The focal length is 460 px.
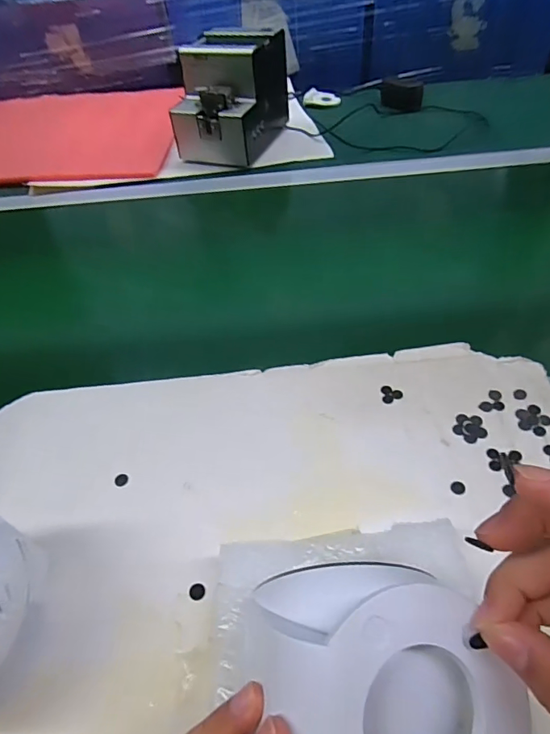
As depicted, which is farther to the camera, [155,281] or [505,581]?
[155,281]

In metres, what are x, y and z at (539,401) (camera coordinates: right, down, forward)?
(0.222, 0.029, 0.384)

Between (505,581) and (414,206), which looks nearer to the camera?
(505,581)

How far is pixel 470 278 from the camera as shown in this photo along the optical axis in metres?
1.25

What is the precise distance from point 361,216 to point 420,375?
3.277ft

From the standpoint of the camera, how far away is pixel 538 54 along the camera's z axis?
101.0 cm

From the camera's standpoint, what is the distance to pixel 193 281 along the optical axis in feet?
4.62

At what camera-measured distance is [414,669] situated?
178mm

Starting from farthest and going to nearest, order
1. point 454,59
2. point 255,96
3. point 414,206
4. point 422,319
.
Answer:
point 422,319 > point 414,206 > point 454,59 > point 255,96

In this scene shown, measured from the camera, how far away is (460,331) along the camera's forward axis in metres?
1.30

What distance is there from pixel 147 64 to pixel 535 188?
90.7 centimetres

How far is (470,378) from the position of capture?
0.40m

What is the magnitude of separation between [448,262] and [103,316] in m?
1.00

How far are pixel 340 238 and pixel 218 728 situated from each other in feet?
4.28

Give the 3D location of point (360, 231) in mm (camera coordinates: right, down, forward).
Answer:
(246, -390, 1323)

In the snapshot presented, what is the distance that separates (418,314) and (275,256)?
458 mm

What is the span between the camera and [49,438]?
0.39 metres

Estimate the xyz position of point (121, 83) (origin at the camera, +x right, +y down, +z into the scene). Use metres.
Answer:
(-0.332, -0.613, 0.992)

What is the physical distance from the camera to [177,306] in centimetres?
143.1

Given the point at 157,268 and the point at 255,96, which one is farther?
the point at 157,268

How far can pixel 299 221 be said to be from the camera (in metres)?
1.34

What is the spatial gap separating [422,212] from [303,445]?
103.6 centimetres

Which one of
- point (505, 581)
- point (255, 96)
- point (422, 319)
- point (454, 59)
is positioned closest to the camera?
point (505, 581)
